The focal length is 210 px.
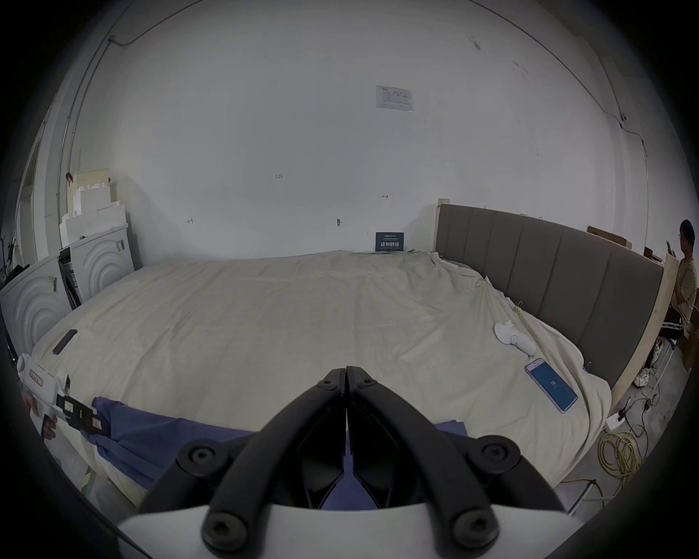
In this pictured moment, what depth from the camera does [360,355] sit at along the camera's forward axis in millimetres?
419

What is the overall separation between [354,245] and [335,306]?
70.3cm

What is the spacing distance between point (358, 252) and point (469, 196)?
84.9 centimetres

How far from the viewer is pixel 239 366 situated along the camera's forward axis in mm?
368

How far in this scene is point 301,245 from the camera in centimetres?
121.0

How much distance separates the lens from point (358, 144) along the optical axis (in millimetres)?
1019

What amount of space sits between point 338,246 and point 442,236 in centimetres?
61.3

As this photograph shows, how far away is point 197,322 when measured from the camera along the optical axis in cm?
48.8

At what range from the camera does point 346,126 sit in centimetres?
97.1

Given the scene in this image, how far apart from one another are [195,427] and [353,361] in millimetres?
330

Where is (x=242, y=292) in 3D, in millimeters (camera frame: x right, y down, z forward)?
(-390, 43, 688)

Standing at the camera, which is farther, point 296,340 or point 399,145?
point 399,145

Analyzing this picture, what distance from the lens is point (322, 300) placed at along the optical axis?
637mm

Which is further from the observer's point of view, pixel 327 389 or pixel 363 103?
pixel 363 103

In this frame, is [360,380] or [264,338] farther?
[264,338]

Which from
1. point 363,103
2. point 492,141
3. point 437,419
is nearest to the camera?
point 437,419

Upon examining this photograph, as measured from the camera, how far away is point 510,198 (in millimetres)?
1192

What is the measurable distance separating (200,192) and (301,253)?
2.618 ft

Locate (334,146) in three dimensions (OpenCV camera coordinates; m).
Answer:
(-0.086, -0.755, 1.015)

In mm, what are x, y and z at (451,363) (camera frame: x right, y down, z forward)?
(215, 175, 379)

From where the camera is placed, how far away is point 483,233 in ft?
2.330

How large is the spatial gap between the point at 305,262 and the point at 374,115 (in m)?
0.949

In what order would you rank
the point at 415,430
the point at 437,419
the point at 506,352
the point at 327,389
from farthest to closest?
the point at 506,352 > the point at 437,419 > the point at 327,389 > the point at 415,430
